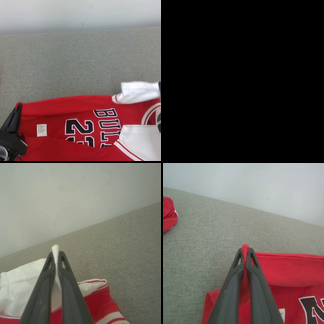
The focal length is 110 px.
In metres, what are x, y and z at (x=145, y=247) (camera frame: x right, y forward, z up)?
(0.120, 0.226, -0.006)

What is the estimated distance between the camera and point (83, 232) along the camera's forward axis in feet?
1.128

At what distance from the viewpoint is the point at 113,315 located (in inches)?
5.75

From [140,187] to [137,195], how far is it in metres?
0.028

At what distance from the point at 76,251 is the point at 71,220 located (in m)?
0.269

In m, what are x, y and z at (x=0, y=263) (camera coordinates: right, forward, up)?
(-0.294, 0.360, -0.075)

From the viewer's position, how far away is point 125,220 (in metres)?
0.324

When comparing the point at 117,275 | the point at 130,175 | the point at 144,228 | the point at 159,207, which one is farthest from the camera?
the point at 130,175

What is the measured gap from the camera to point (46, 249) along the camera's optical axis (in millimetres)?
327

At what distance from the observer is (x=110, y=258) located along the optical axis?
0.227 meters

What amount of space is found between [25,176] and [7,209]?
17.1 centimetres

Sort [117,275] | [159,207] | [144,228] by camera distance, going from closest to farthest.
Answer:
[117,275], [144,228], [159,207]

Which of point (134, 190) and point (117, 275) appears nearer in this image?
point (117, 275)

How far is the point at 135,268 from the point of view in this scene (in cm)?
19.6

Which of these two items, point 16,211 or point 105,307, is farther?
point 16,211

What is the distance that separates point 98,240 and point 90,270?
0.309ft

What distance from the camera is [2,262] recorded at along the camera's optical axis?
0.360 m

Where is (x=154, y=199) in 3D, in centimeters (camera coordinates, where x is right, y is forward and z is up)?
(29.7, 48.6, 17.8)

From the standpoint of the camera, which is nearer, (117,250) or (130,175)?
(117,250)

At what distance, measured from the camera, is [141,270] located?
191 millimetres

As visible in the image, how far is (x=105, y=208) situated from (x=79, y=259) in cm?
32.3

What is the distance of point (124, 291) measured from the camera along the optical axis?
173 millimetres

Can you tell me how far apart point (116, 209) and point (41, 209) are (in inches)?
12.67
